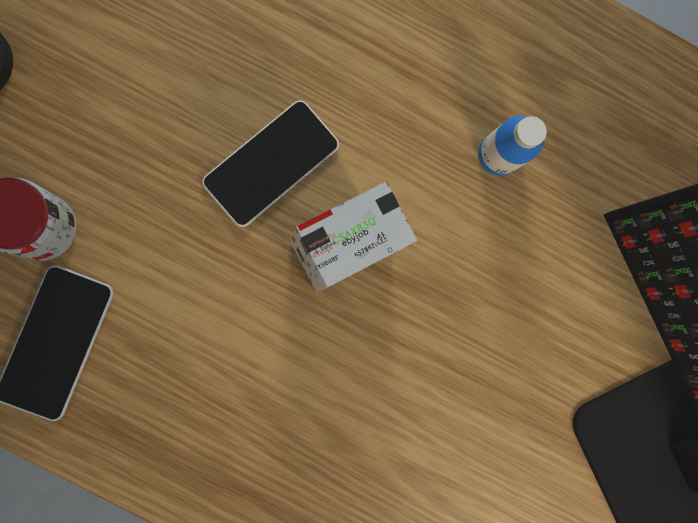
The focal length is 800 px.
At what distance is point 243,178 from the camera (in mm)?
872

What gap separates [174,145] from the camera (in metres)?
0.875

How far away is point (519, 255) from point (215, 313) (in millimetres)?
346

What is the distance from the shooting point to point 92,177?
0.864 meters

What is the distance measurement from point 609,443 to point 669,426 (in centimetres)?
7.3

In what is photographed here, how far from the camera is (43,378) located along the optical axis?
835 mm

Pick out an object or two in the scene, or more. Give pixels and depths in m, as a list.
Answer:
- box (352, 236): 0.730 m
- phone (270, 163): 0.876 m
- bottle (512, 145): 0.817 m

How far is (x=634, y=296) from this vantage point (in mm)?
916

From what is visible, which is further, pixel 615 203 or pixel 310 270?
pixel 615 203

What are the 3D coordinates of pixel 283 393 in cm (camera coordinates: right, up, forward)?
(-7.2, -14.4, 86.7)

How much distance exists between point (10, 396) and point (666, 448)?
2.347 feet

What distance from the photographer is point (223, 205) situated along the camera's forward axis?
86.8 centimetres

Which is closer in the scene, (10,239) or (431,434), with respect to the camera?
(10,239)

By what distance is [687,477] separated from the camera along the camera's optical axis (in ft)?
2.912

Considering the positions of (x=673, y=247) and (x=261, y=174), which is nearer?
(x=673, y=247)

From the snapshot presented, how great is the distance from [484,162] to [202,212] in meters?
0.318

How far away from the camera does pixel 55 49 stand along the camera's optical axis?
2.854 ft

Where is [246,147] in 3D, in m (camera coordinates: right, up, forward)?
(-0.112, 0.125, 0.875)
